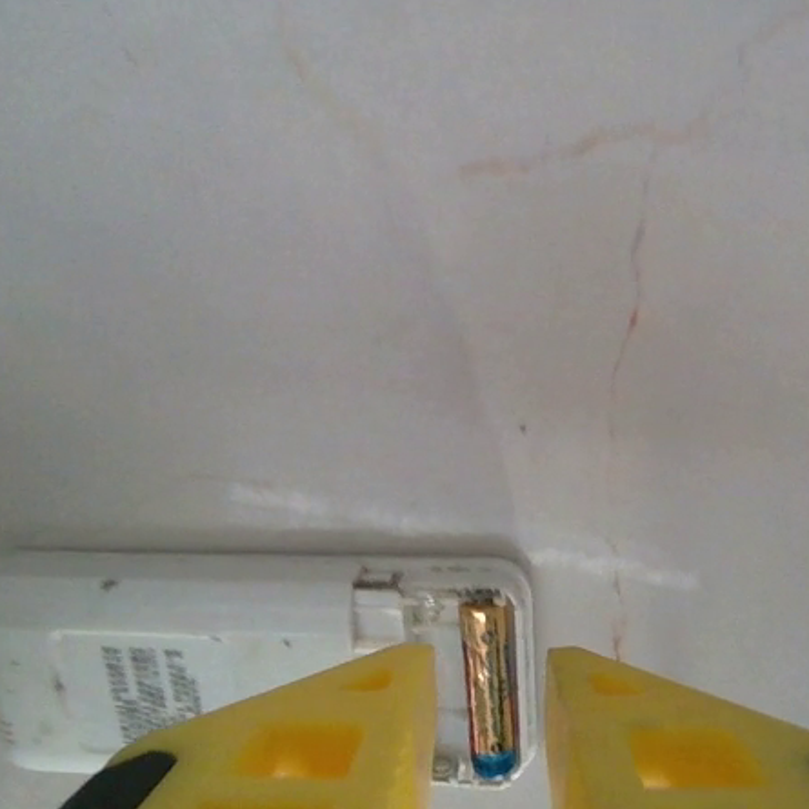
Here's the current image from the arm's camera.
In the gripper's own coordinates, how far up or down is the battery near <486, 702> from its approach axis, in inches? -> It's 1.9 in down.
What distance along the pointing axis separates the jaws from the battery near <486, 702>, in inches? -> It's 1.6 in.
